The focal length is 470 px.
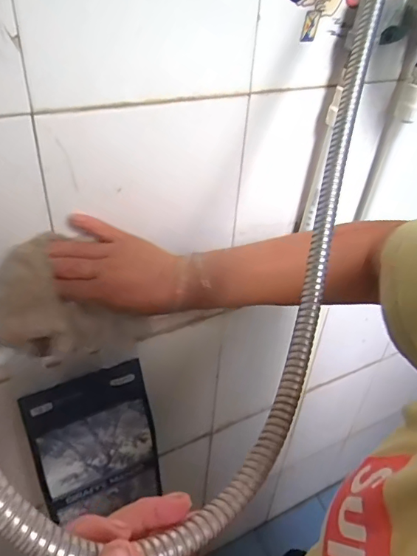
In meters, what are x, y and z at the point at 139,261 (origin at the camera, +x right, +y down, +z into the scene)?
(-0.065, -0.017, 0.448)

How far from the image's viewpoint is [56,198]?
43.0 centimetres

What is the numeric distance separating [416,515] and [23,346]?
365 mm

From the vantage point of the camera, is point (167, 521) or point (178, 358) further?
point (178, 358)

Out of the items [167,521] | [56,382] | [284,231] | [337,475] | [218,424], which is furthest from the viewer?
[337,475]

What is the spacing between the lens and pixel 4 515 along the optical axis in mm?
195

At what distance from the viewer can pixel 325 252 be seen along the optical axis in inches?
17.26

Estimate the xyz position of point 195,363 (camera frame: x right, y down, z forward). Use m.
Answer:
(-0.024, 0.163, 0.914)

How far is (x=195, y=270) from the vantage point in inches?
17.65

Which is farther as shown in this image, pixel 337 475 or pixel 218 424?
pixel 337 475

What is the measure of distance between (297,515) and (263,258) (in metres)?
1.101

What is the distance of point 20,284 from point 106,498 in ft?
1.101

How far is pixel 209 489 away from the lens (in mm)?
918

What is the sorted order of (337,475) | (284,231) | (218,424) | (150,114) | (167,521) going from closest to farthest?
(167,521)
(150,114)
(284,231)
(218,424)
(337,475)

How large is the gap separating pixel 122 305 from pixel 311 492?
109.2cm

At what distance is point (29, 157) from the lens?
395 mm

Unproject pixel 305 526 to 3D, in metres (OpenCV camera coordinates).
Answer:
(0.266, 0.672, 1.293)

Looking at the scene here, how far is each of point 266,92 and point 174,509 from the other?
1.274 feet

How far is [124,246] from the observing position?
0.450 meters

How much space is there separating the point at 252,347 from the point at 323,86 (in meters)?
0.483

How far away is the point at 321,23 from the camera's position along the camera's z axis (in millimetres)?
436

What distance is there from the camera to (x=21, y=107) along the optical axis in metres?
0.368
